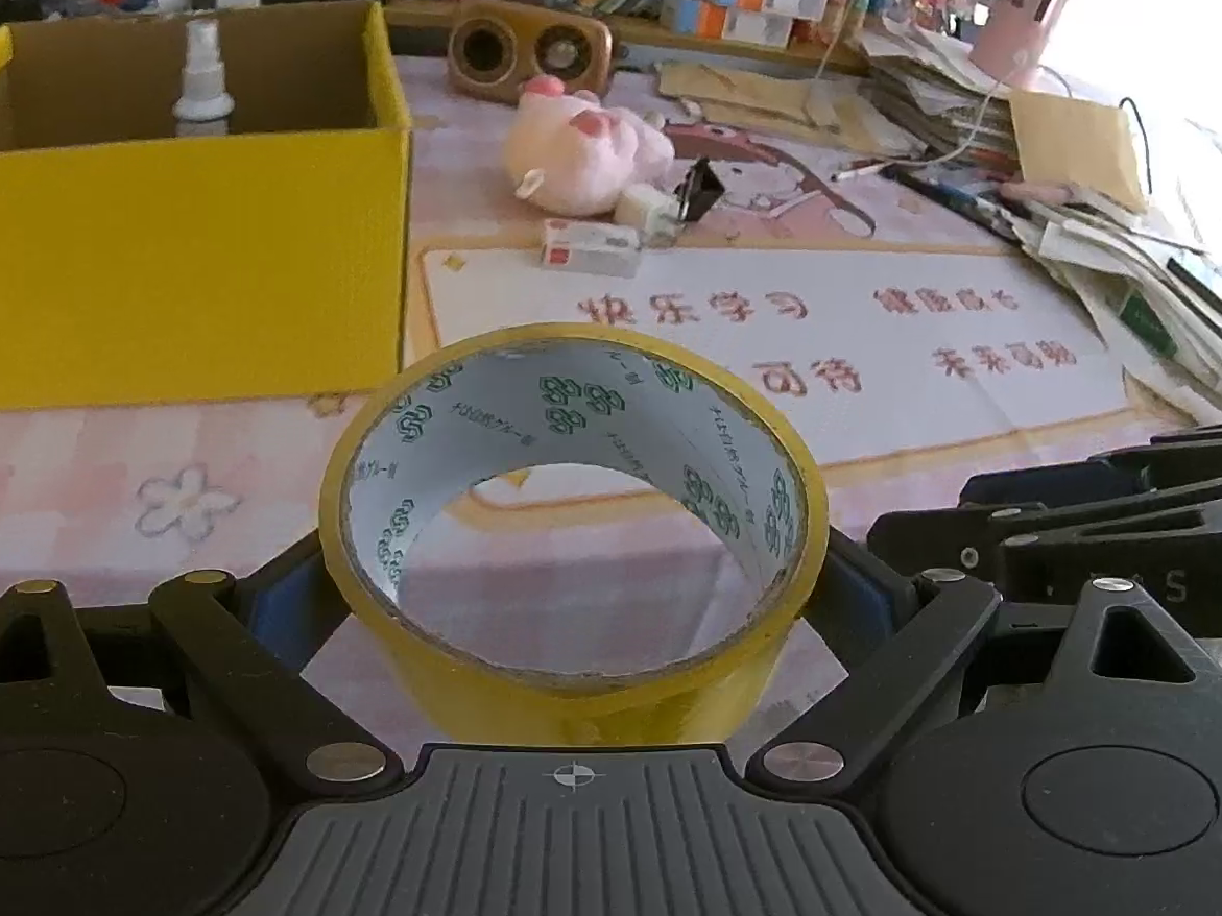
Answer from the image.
What is the distance between the camera and the yellow box @ (39,244)? Answer in centimeters. Round it.
23 centimeters
Would a ruler show the pink plush pig @ (572,154) as wider than 20 centimeters?
no
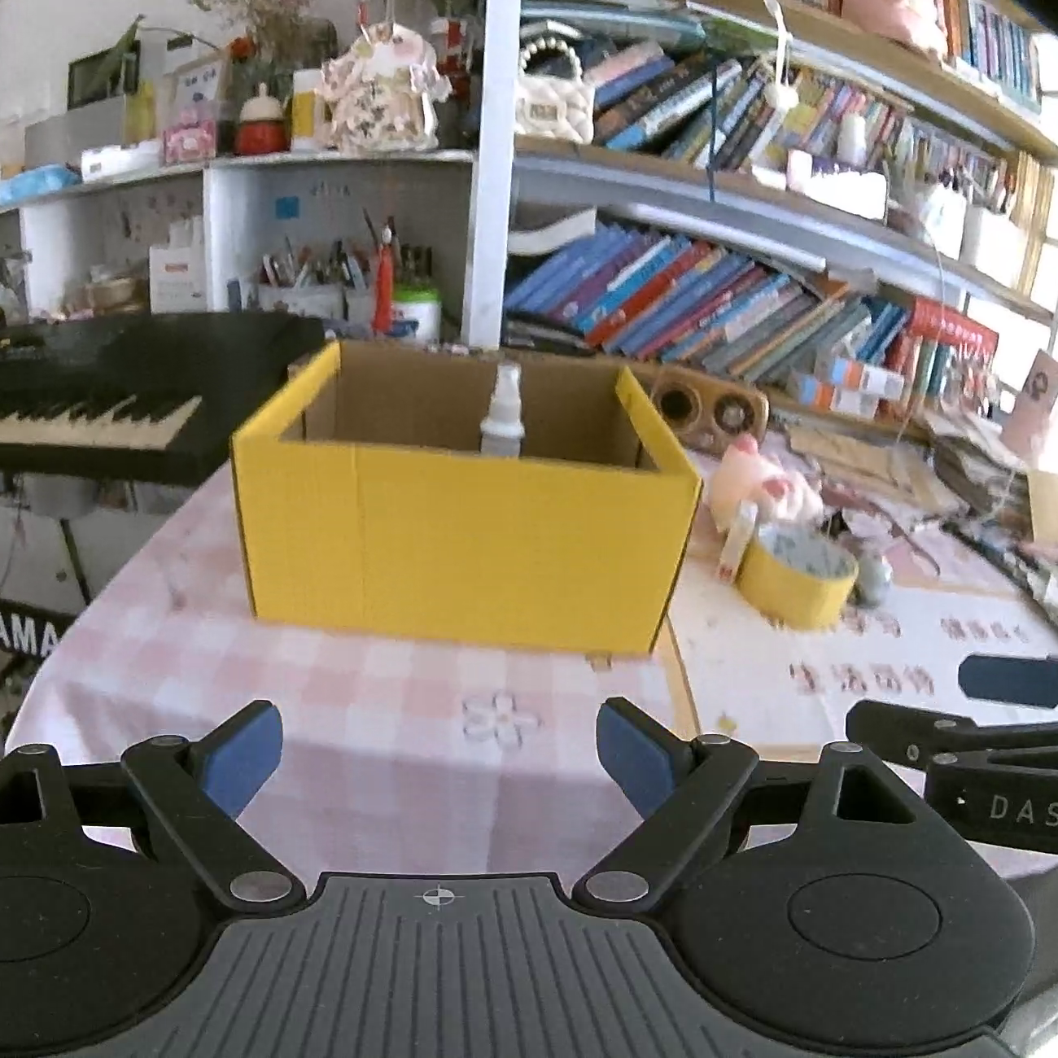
What is the distance between the camera and the black keyboard @ (138,398)? Answer in centimeters. Round it.
63 centimeters
Would a ruler show the yellow box @ (378,519) as wider than 53 centimeters?
no
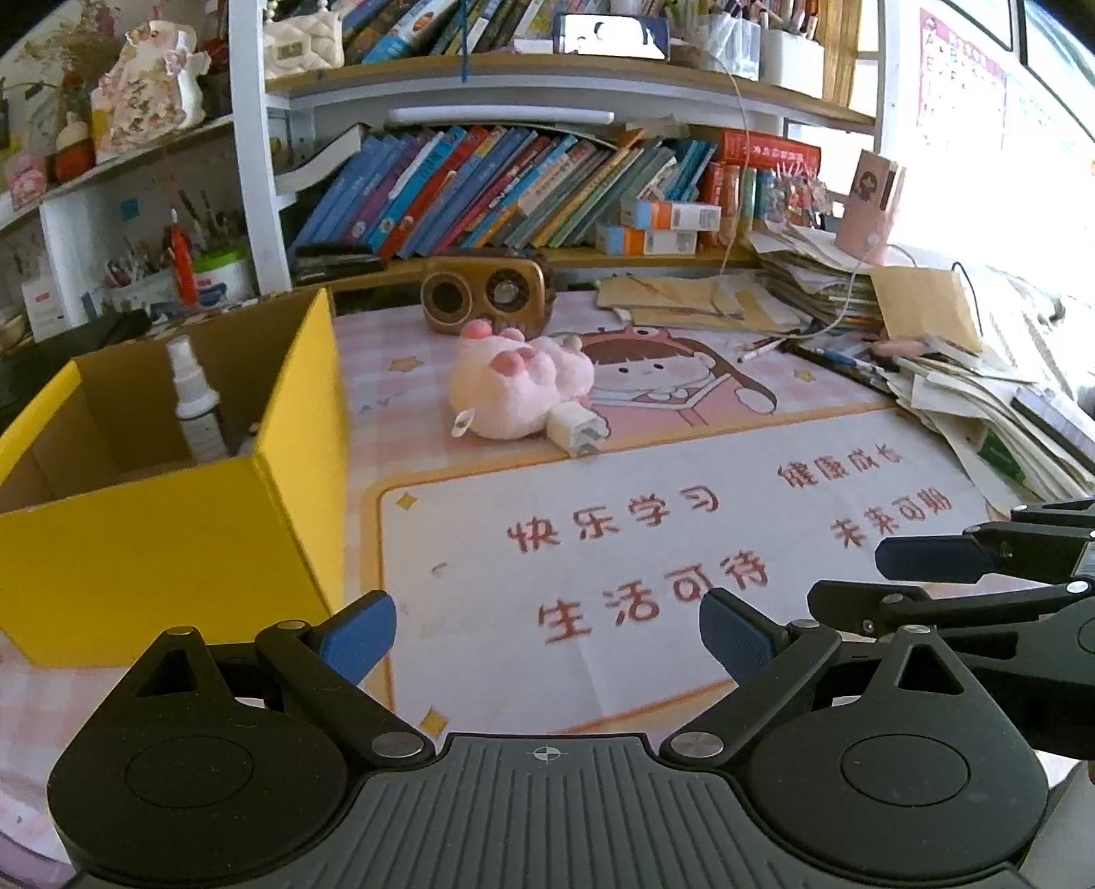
What is the distance between the camera and the pink plush pig @ (507,381)? Answer in centimeters. Round it.
32 centimeters
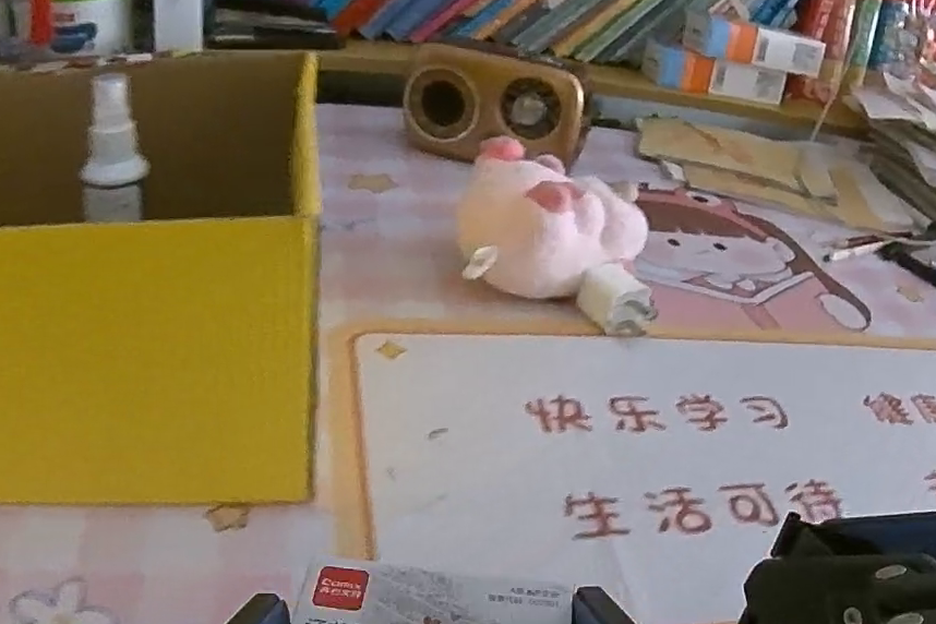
What is the distance between the camera and the pink plush pig @ (530,227)? Answer in centimeters. Round it.
39 centimeters
